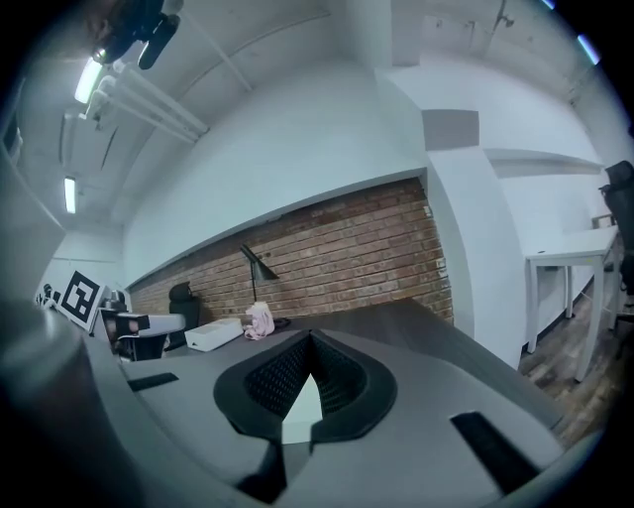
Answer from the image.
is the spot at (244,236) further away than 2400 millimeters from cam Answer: No.
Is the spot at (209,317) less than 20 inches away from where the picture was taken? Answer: No.
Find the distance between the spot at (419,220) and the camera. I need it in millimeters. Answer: About 741 millimeters.
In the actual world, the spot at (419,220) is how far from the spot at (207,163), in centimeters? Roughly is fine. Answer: About 178 centimeters.
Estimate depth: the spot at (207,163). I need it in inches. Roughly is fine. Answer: About 44 inches.
